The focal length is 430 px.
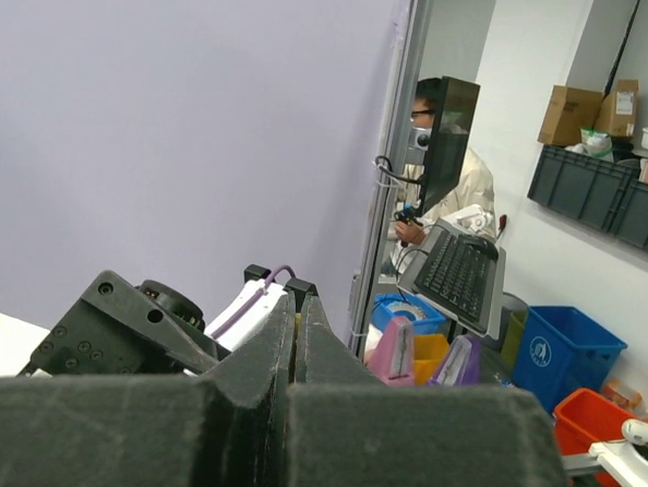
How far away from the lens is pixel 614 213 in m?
2.201

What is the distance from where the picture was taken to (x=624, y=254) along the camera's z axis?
221.2 cm

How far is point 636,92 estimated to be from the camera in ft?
7.940

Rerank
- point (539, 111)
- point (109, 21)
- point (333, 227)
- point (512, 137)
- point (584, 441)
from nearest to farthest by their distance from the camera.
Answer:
1. point (109, 21)
2. point (333, 227)
3. point (584, 441)
4. point (539, 111)
5. point (512, 137)

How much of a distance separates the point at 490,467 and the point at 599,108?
10.428 ft

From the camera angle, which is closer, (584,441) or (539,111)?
(584,441)

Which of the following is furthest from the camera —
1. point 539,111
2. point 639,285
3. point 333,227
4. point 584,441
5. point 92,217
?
point 539,111

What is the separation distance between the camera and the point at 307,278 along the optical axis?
0.877 m

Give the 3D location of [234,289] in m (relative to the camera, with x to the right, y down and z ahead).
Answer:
(-0.178, 0.092, 0.841)

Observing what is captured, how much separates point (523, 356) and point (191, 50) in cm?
238.2

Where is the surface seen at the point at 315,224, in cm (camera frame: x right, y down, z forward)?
(-1.6, -3.7, 83.6)

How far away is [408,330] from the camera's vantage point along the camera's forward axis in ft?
3.182

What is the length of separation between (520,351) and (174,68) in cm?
239.2

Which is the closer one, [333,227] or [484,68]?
[333,227]

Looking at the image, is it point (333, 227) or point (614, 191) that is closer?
point (333, 227)

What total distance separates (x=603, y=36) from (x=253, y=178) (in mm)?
2717

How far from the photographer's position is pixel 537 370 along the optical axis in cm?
228.7

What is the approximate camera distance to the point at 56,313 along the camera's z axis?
779 millimetres

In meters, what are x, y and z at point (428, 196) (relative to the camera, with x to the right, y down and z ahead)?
(0.164, -0.074, 0.676)

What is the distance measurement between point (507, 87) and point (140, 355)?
3356 millimetres

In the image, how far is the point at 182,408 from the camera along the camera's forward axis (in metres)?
0.034

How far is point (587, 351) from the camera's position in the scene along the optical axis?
6.755ft

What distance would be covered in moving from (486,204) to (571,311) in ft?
3.971
